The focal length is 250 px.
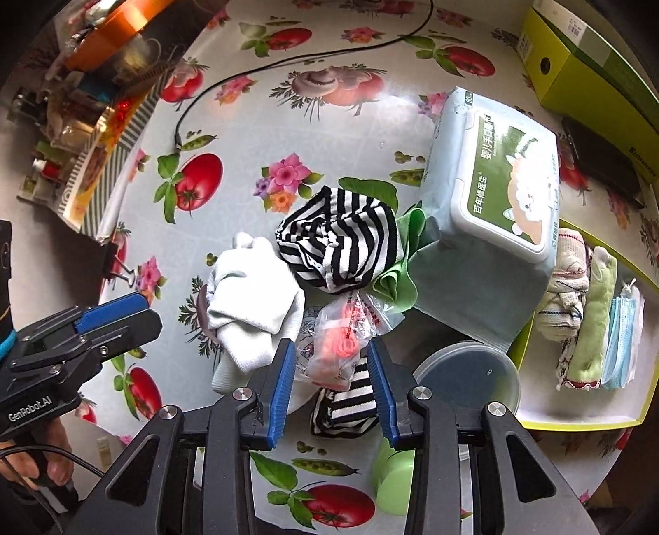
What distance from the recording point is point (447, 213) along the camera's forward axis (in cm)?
11.6

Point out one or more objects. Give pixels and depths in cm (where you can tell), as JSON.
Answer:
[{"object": "yellow-green tray", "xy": [576, 419]}, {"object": "striped cloth", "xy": [342, 243], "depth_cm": 15.5}, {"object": "clear bag", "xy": [342, 341]}]

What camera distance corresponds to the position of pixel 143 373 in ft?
0.731

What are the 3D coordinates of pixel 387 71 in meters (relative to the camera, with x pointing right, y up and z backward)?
(0.063, 0.224, -0.199)

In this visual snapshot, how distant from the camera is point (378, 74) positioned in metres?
0.201

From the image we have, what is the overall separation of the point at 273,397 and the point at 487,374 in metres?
0.106

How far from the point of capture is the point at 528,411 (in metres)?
0.142

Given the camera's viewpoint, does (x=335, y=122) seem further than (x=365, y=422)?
Yes

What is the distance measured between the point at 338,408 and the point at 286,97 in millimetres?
290

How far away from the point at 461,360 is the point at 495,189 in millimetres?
92

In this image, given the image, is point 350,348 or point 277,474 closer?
point 350,348

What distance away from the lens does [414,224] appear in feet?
0.441

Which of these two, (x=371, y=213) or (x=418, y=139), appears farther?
(x=418, y=139)

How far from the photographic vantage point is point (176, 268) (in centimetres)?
22.1

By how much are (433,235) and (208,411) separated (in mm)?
130

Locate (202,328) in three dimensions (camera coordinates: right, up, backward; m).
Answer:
(-0.116, -0.044, -0.209)

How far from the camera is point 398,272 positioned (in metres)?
0.139

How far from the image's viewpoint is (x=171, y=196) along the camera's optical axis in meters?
0.234
